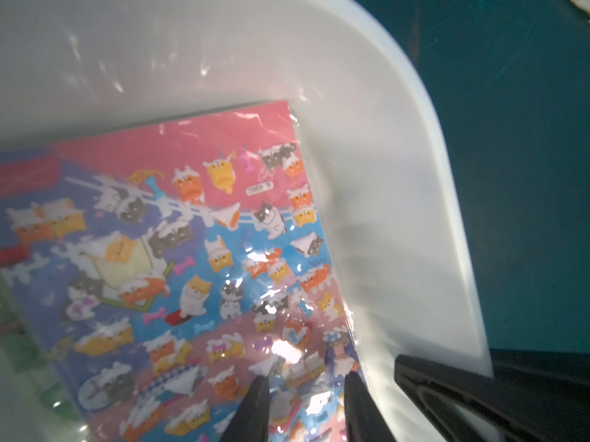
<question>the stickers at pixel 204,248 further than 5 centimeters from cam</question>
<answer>Yes.</answer>
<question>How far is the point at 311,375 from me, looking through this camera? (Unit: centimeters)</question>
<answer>11 centimeters.</answer>
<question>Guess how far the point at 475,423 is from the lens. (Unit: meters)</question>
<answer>0.09 meters.</answer>
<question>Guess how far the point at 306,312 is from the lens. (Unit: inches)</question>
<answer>4 inches.</answer>
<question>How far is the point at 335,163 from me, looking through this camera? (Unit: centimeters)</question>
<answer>9 centimeters.</answer>
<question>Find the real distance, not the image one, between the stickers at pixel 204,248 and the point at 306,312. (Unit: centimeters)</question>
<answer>5 centimeters.</answer>
